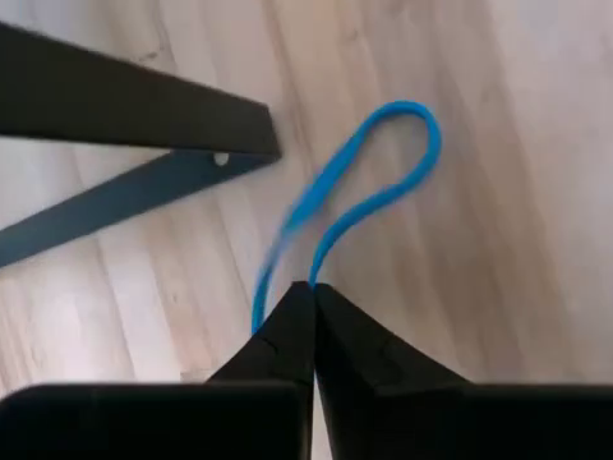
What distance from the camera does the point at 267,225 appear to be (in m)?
0.12

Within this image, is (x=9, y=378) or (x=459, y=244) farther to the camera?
(x=9, y=378)

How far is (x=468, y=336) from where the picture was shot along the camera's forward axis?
0.10 metres

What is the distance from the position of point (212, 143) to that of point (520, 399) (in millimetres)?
71

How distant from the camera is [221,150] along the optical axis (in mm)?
89

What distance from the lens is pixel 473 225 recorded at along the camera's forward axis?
0.334ft

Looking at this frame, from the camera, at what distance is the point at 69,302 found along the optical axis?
0.16 metres

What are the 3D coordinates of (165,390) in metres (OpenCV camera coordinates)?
(-0.012, 0.014, 0.035)

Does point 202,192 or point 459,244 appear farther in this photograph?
point 202,192

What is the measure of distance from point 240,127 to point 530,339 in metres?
0.08

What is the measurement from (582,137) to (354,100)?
0.05m

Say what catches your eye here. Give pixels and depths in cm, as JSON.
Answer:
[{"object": "dark frame bar", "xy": [68, 95], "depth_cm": 5.5}]

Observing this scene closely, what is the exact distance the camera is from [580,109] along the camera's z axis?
0.300 feet

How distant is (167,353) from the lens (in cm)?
14.4

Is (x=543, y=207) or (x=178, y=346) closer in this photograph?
(x=543, y=207)

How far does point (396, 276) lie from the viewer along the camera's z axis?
11.0cm

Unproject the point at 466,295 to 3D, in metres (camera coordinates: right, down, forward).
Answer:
(0.039, 0.016, 0.104)

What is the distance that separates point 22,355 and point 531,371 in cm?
20.2
